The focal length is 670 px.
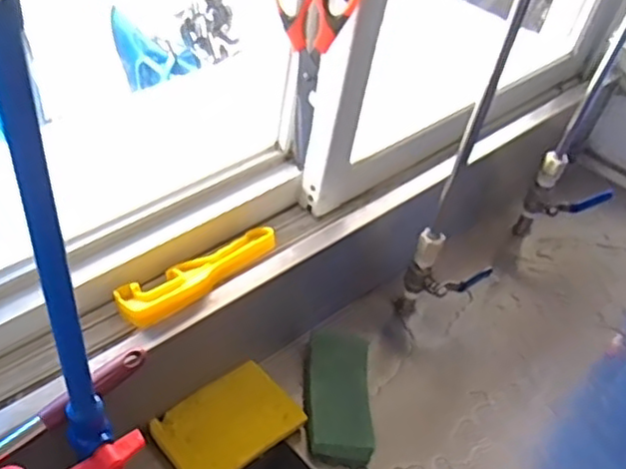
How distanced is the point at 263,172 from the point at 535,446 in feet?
1.437

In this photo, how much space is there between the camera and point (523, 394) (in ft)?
2.705

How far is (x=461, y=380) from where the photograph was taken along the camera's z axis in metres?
0.821

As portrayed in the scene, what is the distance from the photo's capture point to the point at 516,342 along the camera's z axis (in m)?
0.880

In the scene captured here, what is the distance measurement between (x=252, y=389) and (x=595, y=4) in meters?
0.808

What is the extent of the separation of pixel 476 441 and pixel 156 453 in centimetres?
35.6

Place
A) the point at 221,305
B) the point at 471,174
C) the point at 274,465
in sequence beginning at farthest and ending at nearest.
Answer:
the point at 471,174, the point at 274,465, the point at 221,305

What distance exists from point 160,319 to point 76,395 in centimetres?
15.4

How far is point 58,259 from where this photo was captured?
0.405 meters

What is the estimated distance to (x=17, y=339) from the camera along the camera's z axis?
0.605 metres

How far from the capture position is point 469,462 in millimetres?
741

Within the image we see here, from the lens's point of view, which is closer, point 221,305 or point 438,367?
point 221,305

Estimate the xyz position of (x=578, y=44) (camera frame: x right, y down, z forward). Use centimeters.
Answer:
(40.2, -28.7, 113.1)

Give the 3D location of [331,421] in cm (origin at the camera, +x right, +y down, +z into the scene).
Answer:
(1.8, 20.5, 72.0)

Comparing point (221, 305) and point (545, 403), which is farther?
point (545, 403)

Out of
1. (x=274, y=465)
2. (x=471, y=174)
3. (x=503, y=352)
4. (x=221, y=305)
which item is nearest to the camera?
(x=221, y=305)

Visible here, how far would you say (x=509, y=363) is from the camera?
0.853m

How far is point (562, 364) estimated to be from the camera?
2.872 ft

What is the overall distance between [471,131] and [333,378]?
0.303 meters

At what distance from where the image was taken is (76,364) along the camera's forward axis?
0.470 metres

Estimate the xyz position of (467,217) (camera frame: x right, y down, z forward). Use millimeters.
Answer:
(217, -20, 1011)

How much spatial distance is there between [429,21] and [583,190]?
0.424 meters

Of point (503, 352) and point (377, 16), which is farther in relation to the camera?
point (503, 352)
